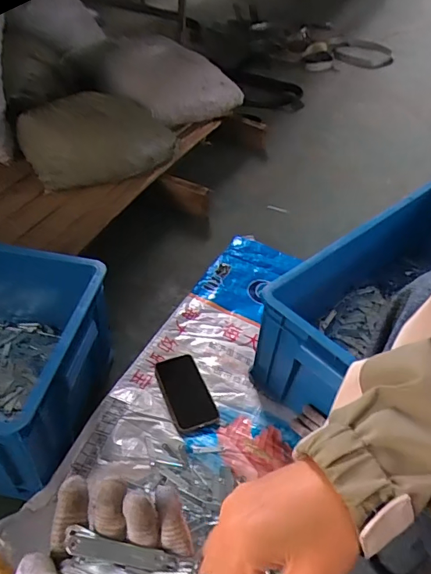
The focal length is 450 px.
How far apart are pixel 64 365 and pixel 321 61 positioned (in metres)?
2.13

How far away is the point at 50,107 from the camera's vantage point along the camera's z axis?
1.15m

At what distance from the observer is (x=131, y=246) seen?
1022 mm

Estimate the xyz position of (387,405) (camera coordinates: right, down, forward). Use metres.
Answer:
(0.093, 0.064, 0.242)

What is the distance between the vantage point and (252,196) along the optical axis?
1409 millimetres

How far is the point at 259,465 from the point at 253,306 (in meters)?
0.35

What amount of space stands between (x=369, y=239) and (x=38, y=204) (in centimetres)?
71.2

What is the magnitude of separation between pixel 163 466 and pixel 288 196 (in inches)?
38.25

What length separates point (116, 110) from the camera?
1153mm

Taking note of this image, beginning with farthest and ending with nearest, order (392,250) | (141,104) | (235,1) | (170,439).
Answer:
(235,1) → (141,104) → (392,250) → (170,439)

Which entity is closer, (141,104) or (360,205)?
(141,104)

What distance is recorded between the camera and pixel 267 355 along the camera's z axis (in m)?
0.81

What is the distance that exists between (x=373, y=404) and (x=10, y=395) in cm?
64.1

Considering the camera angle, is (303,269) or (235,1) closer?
(303,269)

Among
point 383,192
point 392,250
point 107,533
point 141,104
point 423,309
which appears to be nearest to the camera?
point 107,533

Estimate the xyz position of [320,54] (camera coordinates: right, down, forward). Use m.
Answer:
(0.521, -1.156, 2.246)

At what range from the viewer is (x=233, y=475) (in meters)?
0.69

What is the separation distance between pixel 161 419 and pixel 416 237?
2.205ft

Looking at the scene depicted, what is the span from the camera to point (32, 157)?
1101 millimetres

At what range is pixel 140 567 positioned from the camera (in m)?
0.24

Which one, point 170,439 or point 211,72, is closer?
point 170,439

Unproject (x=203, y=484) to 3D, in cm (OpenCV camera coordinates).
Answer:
(-1.8, 29.9, 67.6)

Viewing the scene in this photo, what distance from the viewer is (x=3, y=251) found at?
2.380 ft
